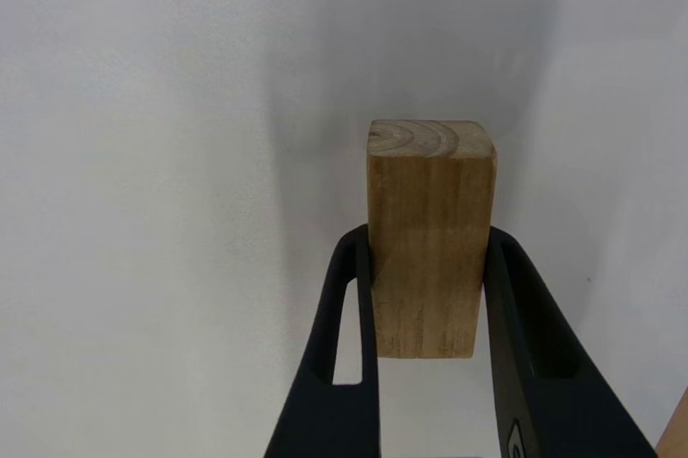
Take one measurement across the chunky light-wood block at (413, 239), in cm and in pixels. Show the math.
True size ≈ 2.8 cm
Opposite edges: (368, 239), (488, 239)
Size in the image = 488 − 368 = 120 px
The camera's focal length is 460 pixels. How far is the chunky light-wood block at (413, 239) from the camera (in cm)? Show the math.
Depth = focal length × true size / size in the image = 460 × 2.8 / 120 = 10.7 cm
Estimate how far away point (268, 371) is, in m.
0.172
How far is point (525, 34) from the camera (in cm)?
12.5
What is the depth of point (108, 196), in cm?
13.3
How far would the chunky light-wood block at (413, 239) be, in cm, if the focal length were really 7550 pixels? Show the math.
Depth = focal length × true size / size in the image = 7550 × 2.8 / 120 = 176.2 cm
